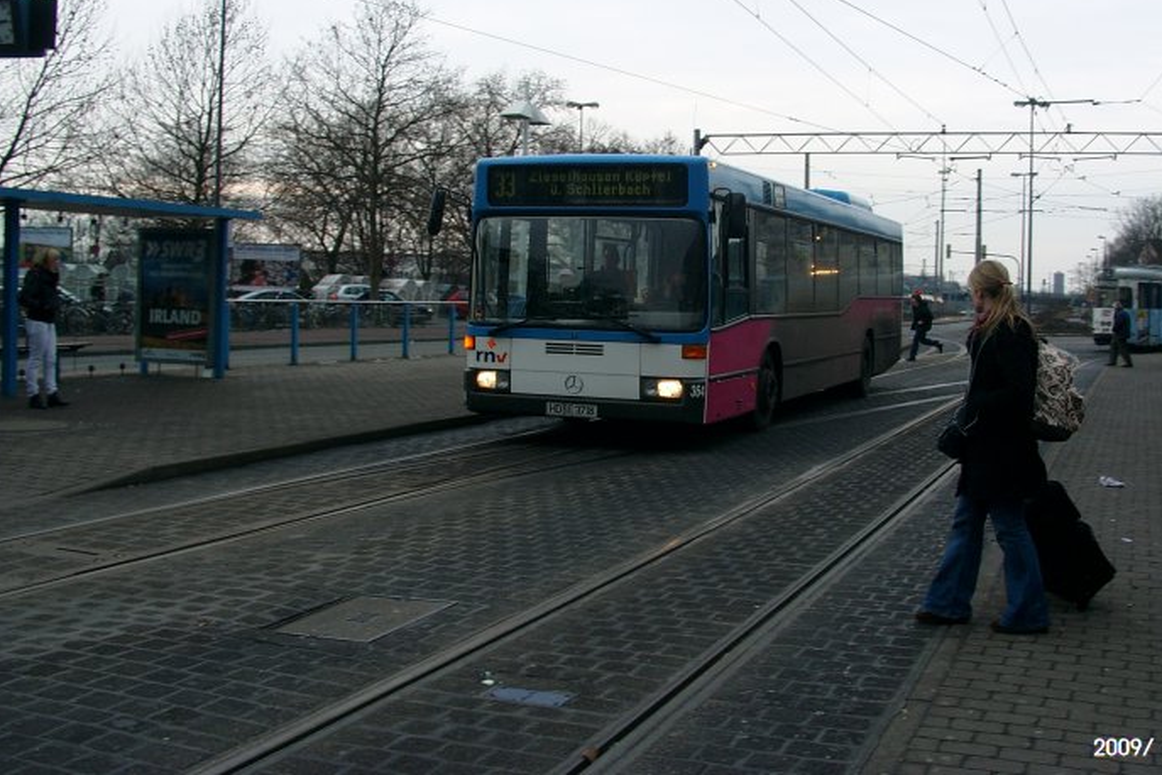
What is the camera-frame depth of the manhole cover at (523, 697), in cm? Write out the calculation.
Opposite edges: (486, 693), (569, 700)
Actual size parallel to the image plane ≈ 33.7 cm
Apparent size = √((569 − 486)² + (700 − 693)²) = 83 px
Focal length ≈ 1240 px
Distance = focal length × actual size ÷ apparent size = 1240 × 33.7 ÷ 83 = 503.5 cm
